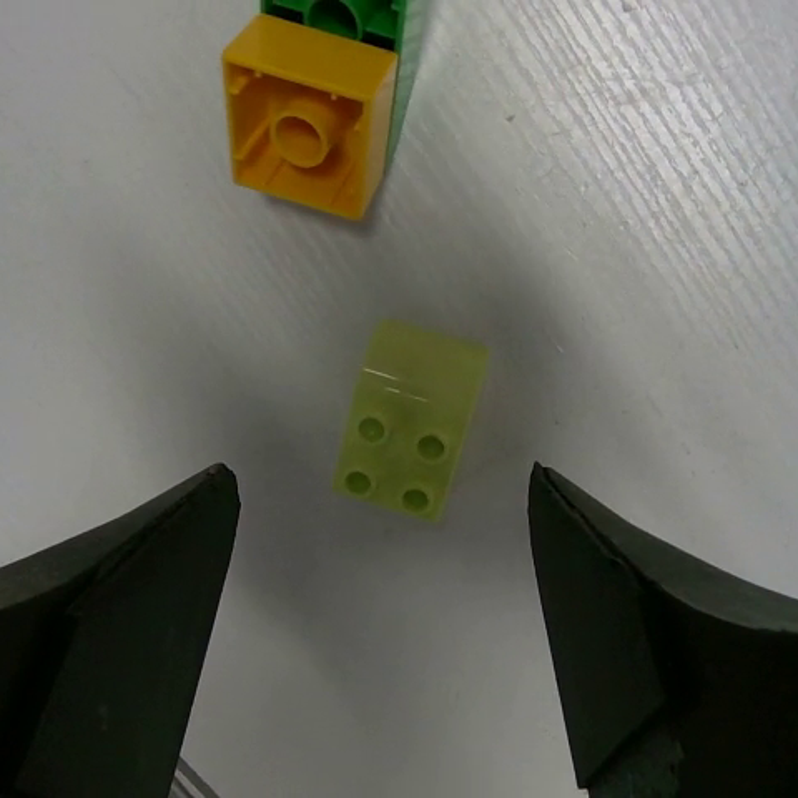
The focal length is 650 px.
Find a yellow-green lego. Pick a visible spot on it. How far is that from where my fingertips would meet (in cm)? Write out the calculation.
Where the fingertips would meet: pixel (381, 481), depth ≈ 14.9 cm
Yellow-green lego: pixel (421, 374), depth ≈ 17.0 cm
Forward = object depth − fingertip depth = 17.0 − 14.9 = 2.1 cm
Right of the fingertips ≈ 0.9 cm
Down from the fingertips ≈ -2.5 cm
Distance = √(forward² + right² + down²) = √(2.1² + 0.9² + (-2.5)²) = 3.4 cm
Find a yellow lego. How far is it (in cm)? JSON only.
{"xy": [311, 92], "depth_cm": 13.4}
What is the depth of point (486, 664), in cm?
21.9
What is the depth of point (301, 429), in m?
0.20
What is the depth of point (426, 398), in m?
0.17
